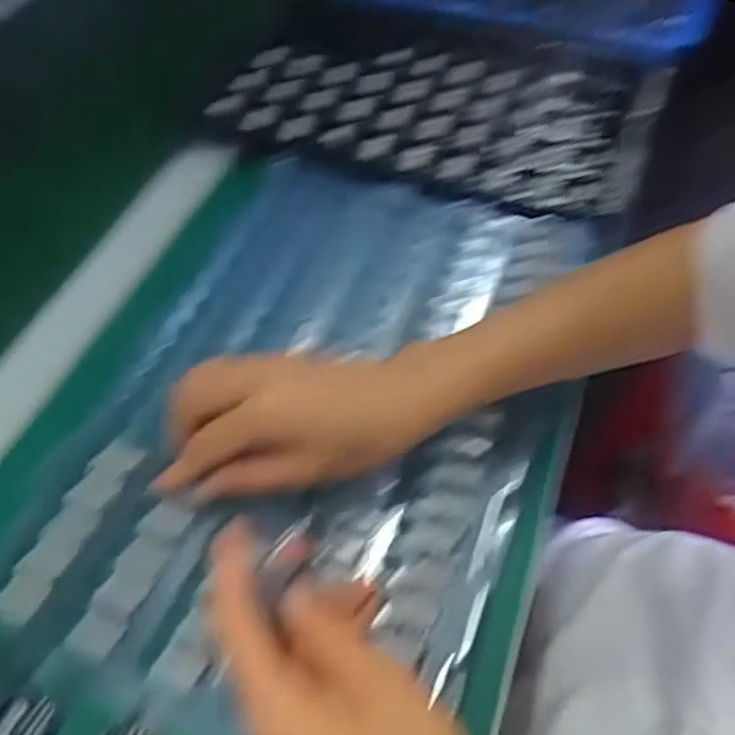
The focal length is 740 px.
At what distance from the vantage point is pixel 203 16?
61.5cm

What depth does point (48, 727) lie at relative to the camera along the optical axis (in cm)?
32.2

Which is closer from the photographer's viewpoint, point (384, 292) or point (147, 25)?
point (384, 292)

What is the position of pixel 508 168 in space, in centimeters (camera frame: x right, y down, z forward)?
(10.2, -14.4, 53.2)

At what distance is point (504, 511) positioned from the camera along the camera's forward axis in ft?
1.216

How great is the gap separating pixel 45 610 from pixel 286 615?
0.435 feet

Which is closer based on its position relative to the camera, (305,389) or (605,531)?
(305,389)

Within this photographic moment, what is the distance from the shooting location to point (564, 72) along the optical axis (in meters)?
0.597

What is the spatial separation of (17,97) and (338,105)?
54.8 cm

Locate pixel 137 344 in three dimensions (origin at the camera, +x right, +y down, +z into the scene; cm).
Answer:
(-13.7, -1.4, 43.8)

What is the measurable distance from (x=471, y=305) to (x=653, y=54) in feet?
1.187

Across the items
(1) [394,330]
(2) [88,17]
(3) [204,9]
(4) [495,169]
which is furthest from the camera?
(2) [88,17]

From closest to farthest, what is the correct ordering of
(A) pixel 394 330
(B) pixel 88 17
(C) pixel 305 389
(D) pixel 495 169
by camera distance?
(C) pixel 305 389
(A) pixel 394 330
(D) pixel 495 169
(B) pixel 88 17

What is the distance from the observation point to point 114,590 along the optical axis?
0.345 metres

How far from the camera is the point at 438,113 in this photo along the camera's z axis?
1.864 ft

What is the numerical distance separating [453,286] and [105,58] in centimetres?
49.7

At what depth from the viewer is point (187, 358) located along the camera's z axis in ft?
1.462

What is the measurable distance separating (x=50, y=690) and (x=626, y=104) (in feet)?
1.784

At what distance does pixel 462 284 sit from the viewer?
477 mm

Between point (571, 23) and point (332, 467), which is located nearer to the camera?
point (332, 467)

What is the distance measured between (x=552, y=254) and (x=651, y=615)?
0.262 metres

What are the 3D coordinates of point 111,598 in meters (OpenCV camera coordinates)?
(-0.119, 0.108, 0.343)

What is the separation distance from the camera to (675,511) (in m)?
0.707
